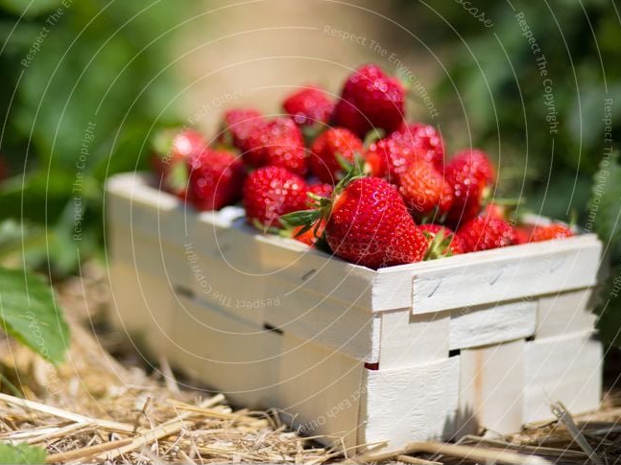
| camera-to-white wooden crate at (355, 324) distance | 20.5 inches |
| depth reading for the pile of strawberries at (346, 176) | 20.6 inches |
| direct distance the green plant leaf at (17, 307)–the strawberry at (367, 223) | 6.8 inches |
| depth of the strawberry at (367, 223) | 20.0 inches |
| depth of the green plant leaf at (17, 307) | 22.8 inches |
| the wooden plank at (508, 274) observed depth | 21.3 inches |
| depth to point (199, 270) | 23.7 inches |
| point (71, 154) distance from lens | 29.2 inches |
